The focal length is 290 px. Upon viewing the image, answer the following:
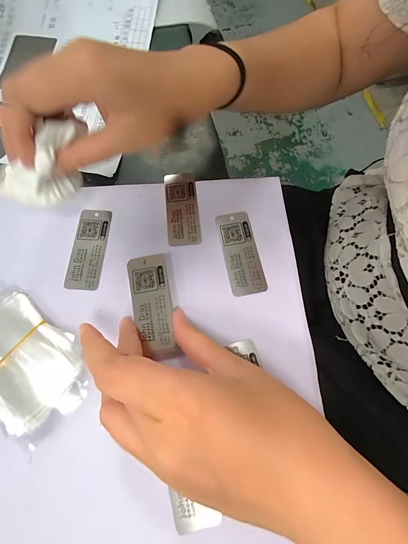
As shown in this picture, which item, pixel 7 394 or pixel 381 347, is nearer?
pixel 7 394

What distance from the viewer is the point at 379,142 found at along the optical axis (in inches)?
43.16

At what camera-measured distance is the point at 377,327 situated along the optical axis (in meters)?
0.313

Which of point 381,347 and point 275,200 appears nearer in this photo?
point 275,200

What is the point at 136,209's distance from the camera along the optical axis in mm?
251

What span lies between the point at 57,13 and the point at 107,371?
0.432 m

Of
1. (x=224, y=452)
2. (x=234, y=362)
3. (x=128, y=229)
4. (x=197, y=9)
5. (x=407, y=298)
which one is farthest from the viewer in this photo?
(x=197, y=9)

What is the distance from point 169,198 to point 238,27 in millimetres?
1513

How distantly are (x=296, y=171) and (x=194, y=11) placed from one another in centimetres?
86.6

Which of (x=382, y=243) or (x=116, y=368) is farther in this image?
(x=382, y=243)

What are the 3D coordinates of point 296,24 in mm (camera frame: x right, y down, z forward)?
(85, -229, 241)

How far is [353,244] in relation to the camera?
33.7cm

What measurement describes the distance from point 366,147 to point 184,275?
119.6 centimetres

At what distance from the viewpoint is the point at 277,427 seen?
0.495 ft

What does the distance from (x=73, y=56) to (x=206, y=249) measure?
158 mm

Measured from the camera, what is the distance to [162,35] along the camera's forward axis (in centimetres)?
33.0

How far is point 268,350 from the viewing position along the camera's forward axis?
0.743ft

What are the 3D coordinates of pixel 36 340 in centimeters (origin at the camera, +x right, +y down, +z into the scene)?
(-11.9, 4.7, 21.3)

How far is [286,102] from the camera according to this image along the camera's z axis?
0.272 meters

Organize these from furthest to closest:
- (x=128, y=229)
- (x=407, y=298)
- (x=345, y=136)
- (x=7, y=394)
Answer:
(x=345, y=136), (x=407, y=298), (x=128, y=229), (x=7, y=394)

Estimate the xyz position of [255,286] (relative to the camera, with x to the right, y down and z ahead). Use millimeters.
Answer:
(39, 9, 234)

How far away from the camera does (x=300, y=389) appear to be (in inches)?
8.56

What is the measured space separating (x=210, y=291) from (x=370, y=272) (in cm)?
19.0
